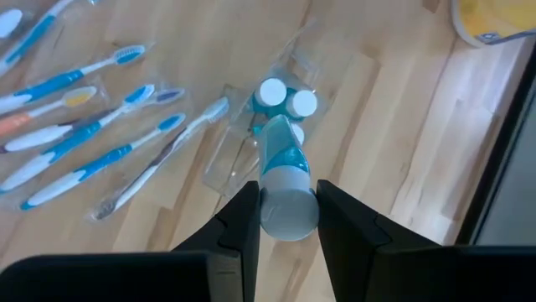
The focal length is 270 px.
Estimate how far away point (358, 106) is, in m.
0.35
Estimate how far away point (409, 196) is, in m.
0.39
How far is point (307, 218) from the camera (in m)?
0.10
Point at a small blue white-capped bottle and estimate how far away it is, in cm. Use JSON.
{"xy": [289, 208], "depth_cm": 9.5}
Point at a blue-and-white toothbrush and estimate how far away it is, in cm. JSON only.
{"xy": [25, 96], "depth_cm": 26.1}
